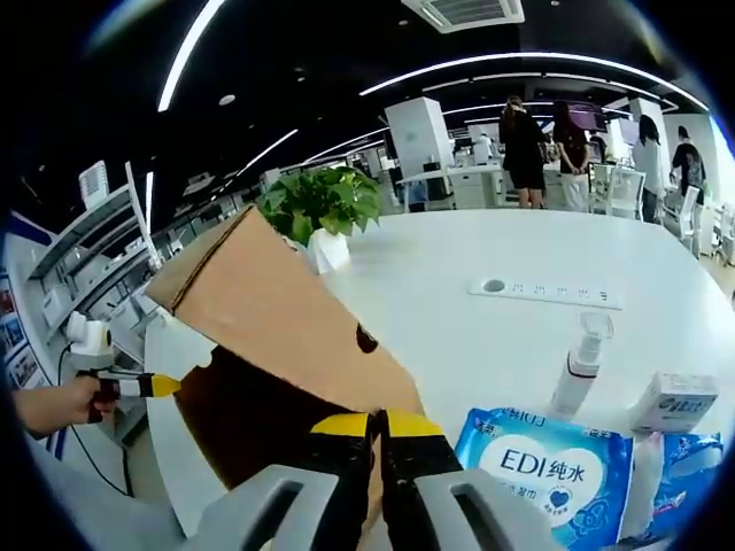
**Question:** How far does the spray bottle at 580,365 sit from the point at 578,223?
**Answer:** 69.8cm

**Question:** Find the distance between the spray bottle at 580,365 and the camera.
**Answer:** 12.7cm

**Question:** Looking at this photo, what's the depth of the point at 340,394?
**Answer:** 9.0cm

